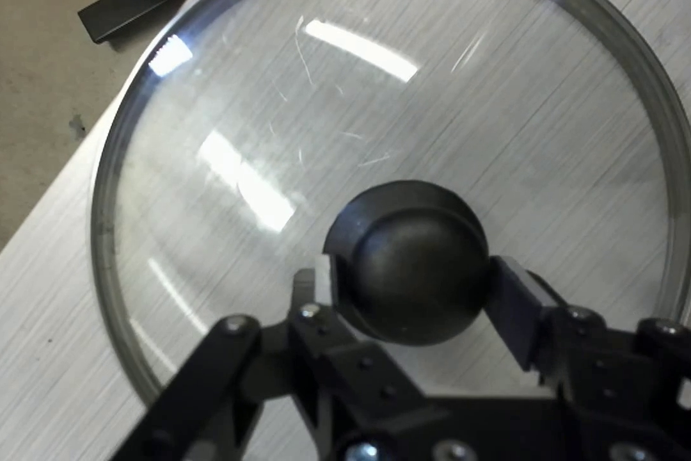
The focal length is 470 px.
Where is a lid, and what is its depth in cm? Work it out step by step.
Location: (304, 101)
Endpoints: (92, 213), (686, 123)
Size in the image = √((686 - 92)² + (213 - 123)²) = 601 px
True size ≈ 24.7 cm
Distance = focal length × true size / size in the image = 470 × 24.7 / 601 = 19.3 cm
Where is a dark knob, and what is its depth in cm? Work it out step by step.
Location: (406, 242)
Endpoints: (389, 183), (429, 344)
Size in the image = √((429 - 389)² + (344 - 183)²) = 166 px
True size ≈ 5.9 cm
Distance = focal length × true size / size in the image = 470 × 5.9 / 166 = 16.7 cm
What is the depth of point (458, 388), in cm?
21.5
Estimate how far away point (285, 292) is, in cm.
20.9
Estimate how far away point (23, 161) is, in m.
1.125
